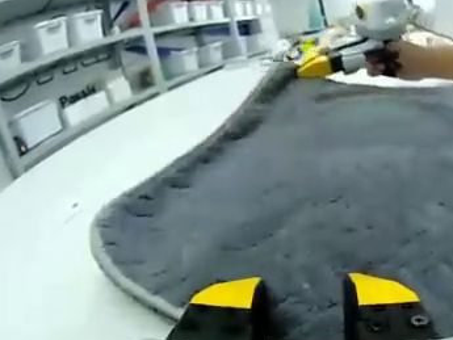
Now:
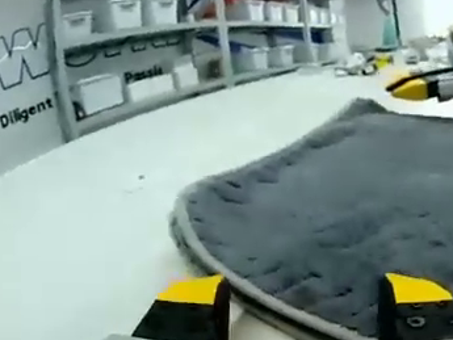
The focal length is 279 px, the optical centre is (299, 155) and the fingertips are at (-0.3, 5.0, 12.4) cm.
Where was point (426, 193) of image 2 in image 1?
[343, 173]
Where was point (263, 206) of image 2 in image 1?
[177, 215]
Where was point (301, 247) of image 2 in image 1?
[207, 254]
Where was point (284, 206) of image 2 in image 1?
[203, 214]
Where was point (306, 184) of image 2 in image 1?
[222, 182]
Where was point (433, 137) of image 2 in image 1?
[354, 110]
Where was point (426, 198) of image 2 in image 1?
[343, 179]
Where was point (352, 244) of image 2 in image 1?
[260, 243]
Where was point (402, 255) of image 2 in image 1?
[312, 247]
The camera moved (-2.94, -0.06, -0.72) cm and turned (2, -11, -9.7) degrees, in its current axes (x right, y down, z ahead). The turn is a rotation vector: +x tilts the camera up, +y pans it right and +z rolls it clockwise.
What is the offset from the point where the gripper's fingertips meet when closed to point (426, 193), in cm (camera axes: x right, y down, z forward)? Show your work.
Same point in image 1: (343, 173)
Lens distortion: too large to triangulate
Depth by eye ≈ 18.5 cm
Right of the camera ≈ 9.1 cm
Down from the camera ≈ 2.8 cm
From the fingertips = (right, down, depth) − fingertips = (9.1, 2.8, 18.5) − (-0.3, 5.0, 12.4) = (9.4, -2.2, 6.1) cm
Between the fingers? no
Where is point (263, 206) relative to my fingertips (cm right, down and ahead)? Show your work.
Same point in image 1: (177, 215)
Lens distortion: too large to triangulate
Depth by eye ≈ 19.2 cm
Right of the camera = (x − centre x) × depth ÷ focal length = (263 − 299) × 19.2 ÷ 279 = -2.5 cm
Down from the camera = (y − centre y) × depth ÷ focal length = (206 − 155) × 19.2 ÷ 279 = 3.5 cm
From the fingertips = (right, down, depth) − fingertips = (-2.5, 3.5, 19.2) − (-0.3, 5.0, 12.4) = (-2.2, -1.5, 6.8) cm
Between the fingers? no
